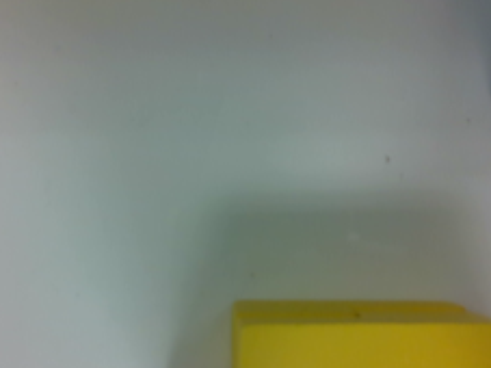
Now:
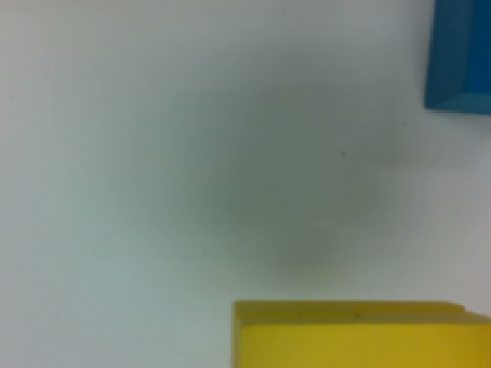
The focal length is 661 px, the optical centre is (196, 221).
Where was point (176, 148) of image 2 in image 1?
[169, 153]
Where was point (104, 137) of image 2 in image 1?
[73, 139]
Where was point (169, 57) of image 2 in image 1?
[159, 32]
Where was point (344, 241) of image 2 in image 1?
[394, 276]
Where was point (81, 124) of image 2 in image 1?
[41, 122]
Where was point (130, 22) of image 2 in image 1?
out of view
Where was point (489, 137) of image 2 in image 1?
out of view
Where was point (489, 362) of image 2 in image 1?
moved
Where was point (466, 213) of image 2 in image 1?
out of view
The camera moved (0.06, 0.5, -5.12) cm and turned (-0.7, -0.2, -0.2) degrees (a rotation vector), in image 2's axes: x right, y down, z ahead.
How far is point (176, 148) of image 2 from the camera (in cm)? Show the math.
Match in image 1: (169, 153)
Lens distortion: small
Without the rotation = (169, 153) rotated by (0.7, 0.2, 0.2) degrees = (172, 145)
Parallax in x = 172 - 176 = -4 px, too small to triangulate
Depth ≈ 20.5 cm
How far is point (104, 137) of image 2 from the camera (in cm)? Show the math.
Match in image 1: (73, 139)
Lens distortion: small
Without the rotation = (73, 139) rotated by (0.7, 0.2, 0.2) degrees = (75, 130)
Parallax in x = 75 - 104 = -29 px
Pixels from centre = 75 - 196 = -121 px
Depth = (focal length × move right - pixels from centre × move ahead) / parallax = (661 × 0.06 - (-121) × (-5.12)) / (-29) = (39.66 - 619.52) / (-29) = -579.86 / (-29) = 20.0 cm
